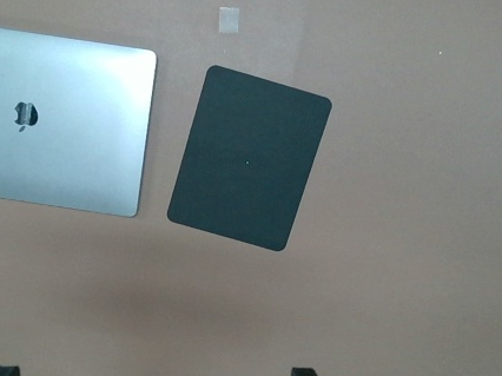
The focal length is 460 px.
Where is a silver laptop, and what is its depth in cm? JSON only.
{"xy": [22, 117], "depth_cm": 57.6}
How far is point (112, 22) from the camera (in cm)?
56.5
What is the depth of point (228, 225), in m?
0.605
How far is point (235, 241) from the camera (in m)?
0.608
